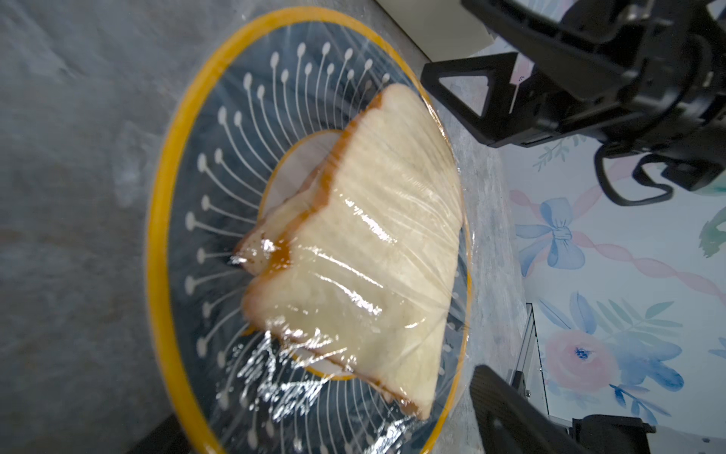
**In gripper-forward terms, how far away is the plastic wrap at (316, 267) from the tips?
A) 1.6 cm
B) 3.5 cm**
A)

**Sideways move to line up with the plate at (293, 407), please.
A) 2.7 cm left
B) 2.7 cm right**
A)

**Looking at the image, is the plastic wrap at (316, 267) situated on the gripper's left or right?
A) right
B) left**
B)

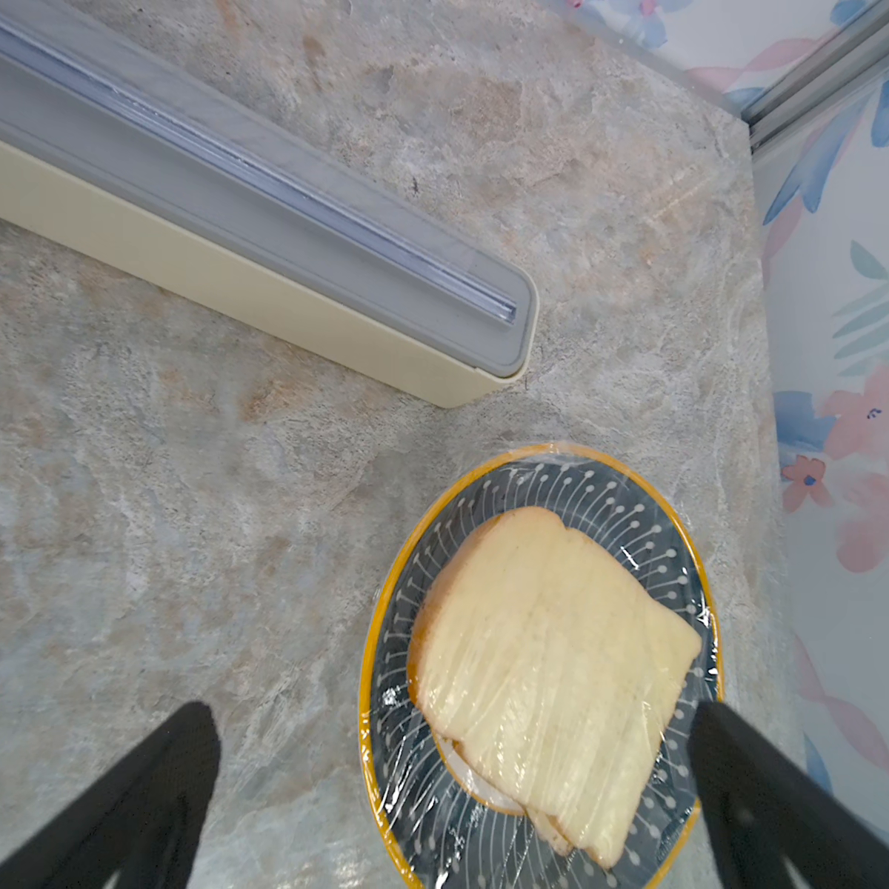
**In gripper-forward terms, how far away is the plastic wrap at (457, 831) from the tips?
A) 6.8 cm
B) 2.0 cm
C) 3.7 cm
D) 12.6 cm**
A)

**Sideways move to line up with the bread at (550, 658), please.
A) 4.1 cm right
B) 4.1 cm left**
A)

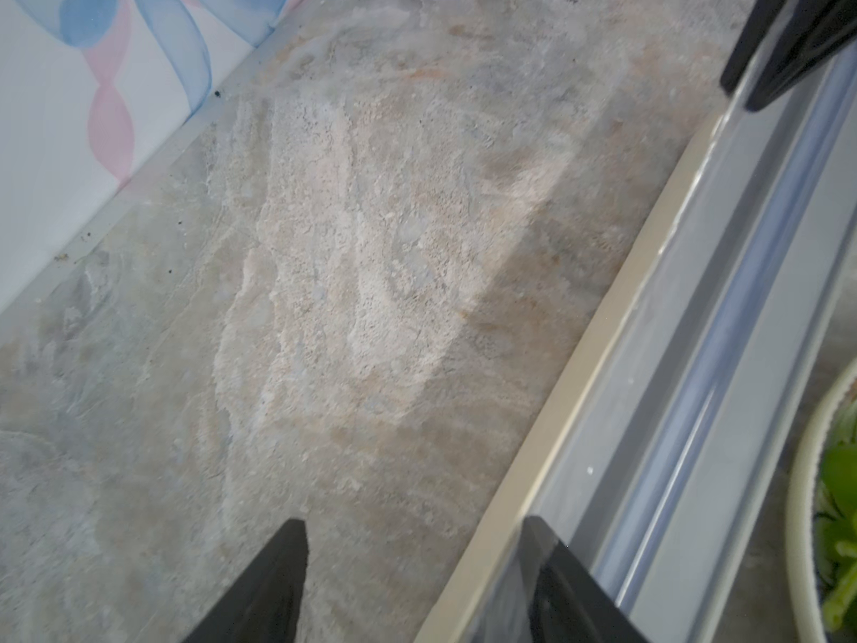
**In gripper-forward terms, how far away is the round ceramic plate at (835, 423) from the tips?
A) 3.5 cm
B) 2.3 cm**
A)

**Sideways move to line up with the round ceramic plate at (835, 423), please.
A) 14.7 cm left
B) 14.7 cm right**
B)

